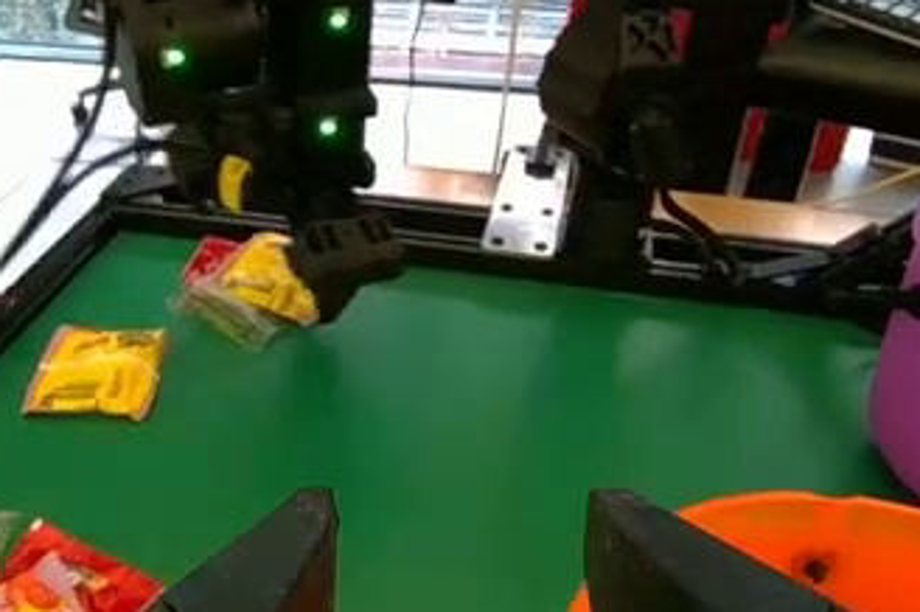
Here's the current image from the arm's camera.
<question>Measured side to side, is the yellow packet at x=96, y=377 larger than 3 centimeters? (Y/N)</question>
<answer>Y</answer>
